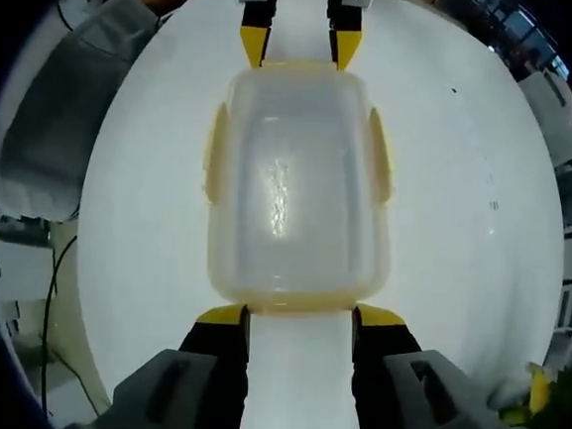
Q1. Ranking the point at (139,284) and the point at (254,274) by distance from the camera, which comes out farther?
A1. the point at (139,284)

Q2. What's the distance to the point at (203,280) from the camera position, in millimeters?
A2. 180 millimetres

Q3. What is the distance between the camera and the point at (165,286), in millimeters?
A3. 177 millimetres

